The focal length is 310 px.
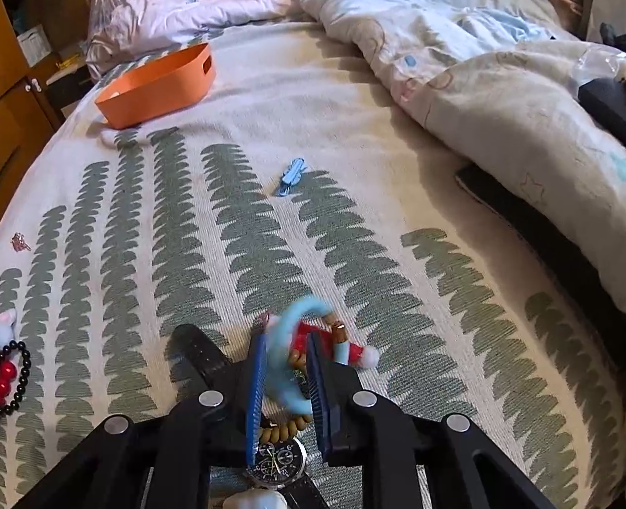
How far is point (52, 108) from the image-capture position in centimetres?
108.2

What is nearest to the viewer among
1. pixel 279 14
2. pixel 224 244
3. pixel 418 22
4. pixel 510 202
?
pixel 224 244

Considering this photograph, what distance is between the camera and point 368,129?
32.6cm

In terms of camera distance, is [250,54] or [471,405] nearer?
[471,405]

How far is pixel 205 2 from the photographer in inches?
25.59

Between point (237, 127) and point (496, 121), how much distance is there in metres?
0.285

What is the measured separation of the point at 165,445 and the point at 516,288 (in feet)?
0.823

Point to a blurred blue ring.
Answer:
(286, 367)

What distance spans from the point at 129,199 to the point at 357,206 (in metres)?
0.247

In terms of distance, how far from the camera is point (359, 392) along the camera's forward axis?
80 millimetres

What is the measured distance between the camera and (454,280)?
21.0 centimetres

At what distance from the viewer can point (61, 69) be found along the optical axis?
1.001 meters

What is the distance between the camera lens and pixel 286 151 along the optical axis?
31.6 centimetres

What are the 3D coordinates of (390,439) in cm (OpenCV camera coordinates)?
(1.9, 4.4, 6.3)

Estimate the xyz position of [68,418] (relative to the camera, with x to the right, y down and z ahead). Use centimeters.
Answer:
(-18.8, 13.0, 16.1)

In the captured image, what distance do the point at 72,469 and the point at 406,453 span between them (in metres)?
0.077

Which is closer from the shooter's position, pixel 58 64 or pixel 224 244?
pixel 224 244

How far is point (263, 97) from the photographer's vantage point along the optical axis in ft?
1.265

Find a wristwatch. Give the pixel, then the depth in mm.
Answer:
(276, 457), 149 mm
